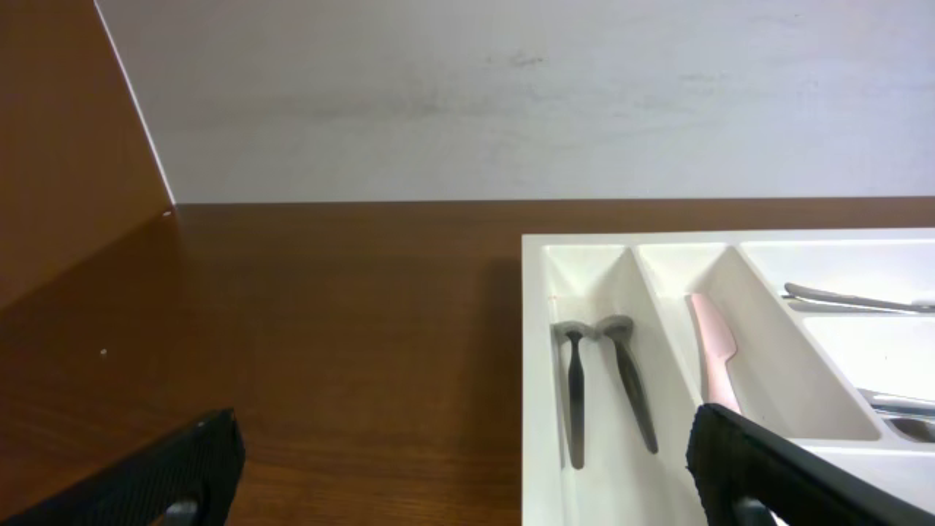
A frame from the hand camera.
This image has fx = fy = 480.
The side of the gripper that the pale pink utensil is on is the right.
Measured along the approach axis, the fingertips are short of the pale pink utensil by 215 millimeters.
